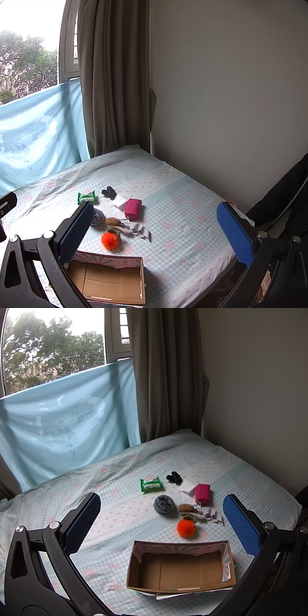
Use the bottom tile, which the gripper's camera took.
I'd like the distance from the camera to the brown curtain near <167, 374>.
approximately 943 mm
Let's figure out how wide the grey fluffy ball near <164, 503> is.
approximately 89 mm
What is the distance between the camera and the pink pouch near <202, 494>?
approximately 626 mm
